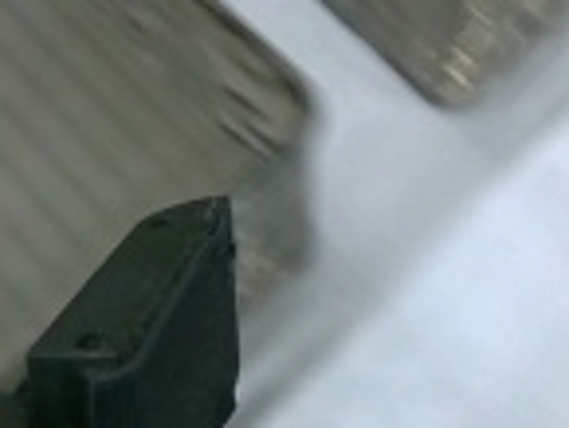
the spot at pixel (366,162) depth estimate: 24.4 cm
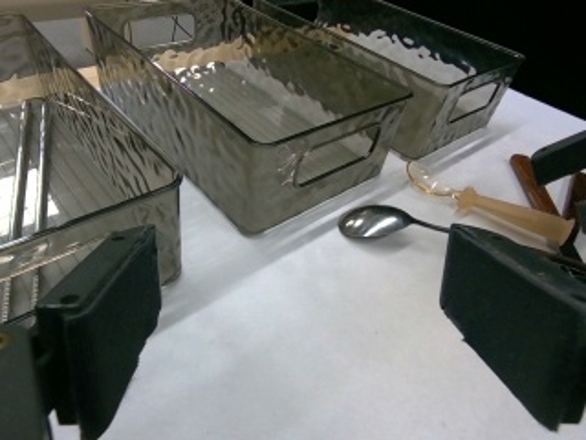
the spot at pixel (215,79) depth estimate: 44.1 cm
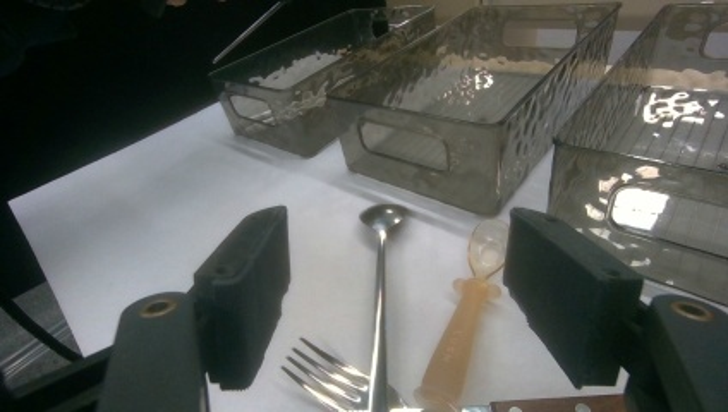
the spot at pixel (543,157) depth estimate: 31.4 cm
